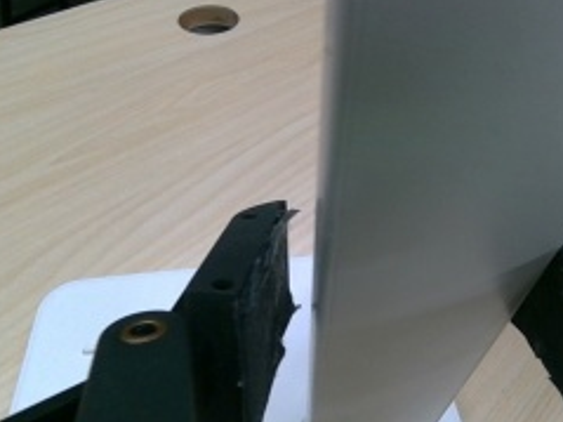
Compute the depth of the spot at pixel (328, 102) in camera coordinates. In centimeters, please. ~5.1 centimeters
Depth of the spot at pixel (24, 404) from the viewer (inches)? ~8.2 inches
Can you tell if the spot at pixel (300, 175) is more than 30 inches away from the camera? no
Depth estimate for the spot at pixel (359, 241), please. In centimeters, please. ~6.6 centimeters
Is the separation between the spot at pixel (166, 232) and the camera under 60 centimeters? yes
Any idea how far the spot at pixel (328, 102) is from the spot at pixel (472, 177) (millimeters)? ~20 millimeters
